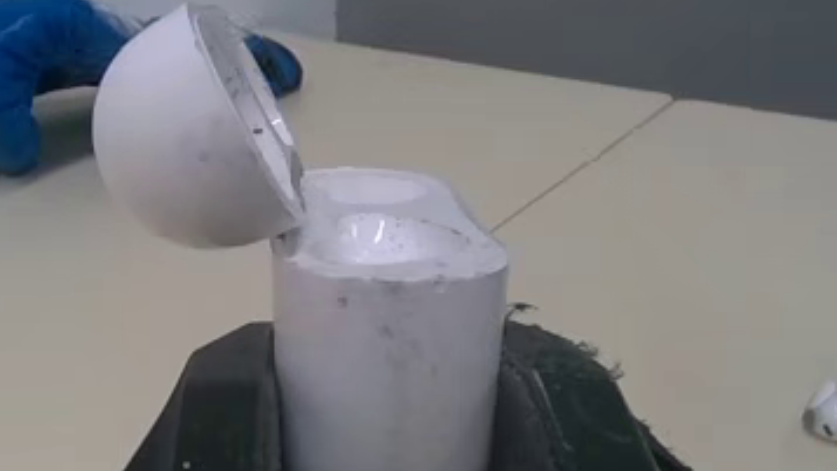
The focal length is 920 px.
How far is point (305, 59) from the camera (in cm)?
78.3
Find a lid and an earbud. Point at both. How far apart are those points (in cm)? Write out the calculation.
Lid: pixel (198, 158), depth ≈ 7.1 cm
Earbud: pixel (833, 415), depth ≈ 29.5 cm
Gap across the image ≈ 18.8 cm
Depth gap = 29.5 − 7.1 = 22.4 cm
Distance = √(gap across the image² + depth gap²) = √(18.8² + 22.4²) = 29.2 cm
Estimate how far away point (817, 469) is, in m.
0.287
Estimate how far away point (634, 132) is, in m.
0.578
